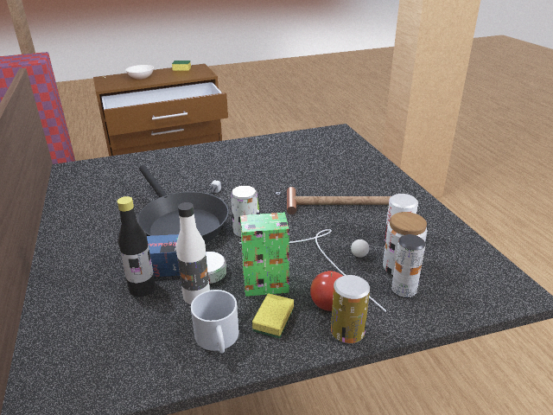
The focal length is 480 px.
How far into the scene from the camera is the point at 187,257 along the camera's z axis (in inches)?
38.10

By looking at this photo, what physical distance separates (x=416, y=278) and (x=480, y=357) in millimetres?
1025

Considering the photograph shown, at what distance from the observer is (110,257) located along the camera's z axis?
1.18 m

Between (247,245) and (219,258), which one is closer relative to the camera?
(247,245)

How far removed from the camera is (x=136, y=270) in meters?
1.02

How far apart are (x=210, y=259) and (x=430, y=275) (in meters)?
0.51

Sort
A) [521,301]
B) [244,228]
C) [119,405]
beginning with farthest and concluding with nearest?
[521,301] → [244,228] → [119,405]

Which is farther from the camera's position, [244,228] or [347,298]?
[244,228]

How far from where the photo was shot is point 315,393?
1698mm

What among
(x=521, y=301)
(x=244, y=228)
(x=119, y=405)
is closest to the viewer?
(x=119, y=405)

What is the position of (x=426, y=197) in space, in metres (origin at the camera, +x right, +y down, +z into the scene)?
(0.432, -0.029, 1.416)

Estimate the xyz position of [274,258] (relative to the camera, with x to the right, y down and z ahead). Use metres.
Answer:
(-0.005, 0.106, 1.012)

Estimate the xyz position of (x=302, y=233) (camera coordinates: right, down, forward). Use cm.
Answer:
(6.8, 6.9, 126.3)

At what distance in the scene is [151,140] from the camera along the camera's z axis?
2.46m

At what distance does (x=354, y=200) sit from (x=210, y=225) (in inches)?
16.13

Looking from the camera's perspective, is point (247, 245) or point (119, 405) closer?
point (119, 405)

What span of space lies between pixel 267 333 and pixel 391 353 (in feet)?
0.79

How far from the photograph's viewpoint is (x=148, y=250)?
1024 millimetres

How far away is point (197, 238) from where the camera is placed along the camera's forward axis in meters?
0.97

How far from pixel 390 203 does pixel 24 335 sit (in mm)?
854

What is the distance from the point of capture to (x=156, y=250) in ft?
3.57

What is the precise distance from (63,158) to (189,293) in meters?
1.52

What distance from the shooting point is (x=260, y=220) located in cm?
100.7
